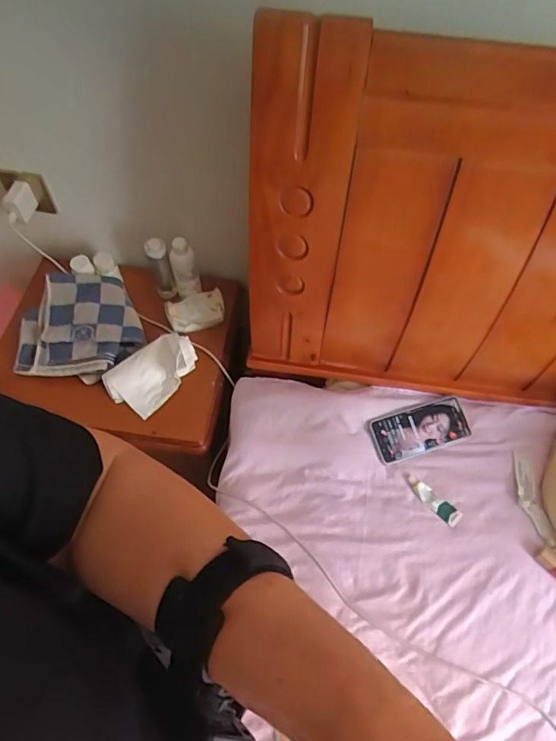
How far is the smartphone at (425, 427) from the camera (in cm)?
80.8
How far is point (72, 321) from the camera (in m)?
0.873
